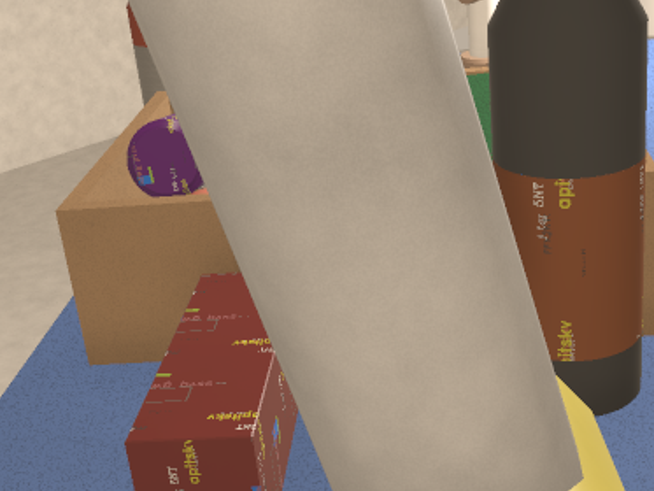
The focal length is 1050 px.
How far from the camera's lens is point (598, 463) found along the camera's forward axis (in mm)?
361

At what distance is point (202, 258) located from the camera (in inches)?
28.20

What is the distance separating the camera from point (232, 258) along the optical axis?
71.5 cm

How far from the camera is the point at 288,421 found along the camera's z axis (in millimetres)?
631

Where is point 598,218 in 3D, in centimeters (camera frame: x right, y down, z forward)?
(15.2, -1.5, 58.0)

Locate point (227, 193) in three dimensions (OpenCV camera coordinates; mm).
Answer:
(-27, -14, 286)

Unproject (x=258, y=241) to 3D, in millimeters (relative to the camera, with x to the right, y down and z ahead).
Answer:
(-19, -1, 288)

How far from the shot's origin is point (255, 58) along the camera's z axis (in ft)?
0.846

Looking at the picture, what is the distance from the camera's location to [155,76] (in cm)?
103.8

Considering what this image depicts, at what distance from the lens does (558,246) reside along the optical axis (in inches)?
23.17

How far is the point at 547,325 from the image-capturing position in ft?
2.007

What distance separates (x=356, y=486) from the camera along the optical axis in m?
0.320
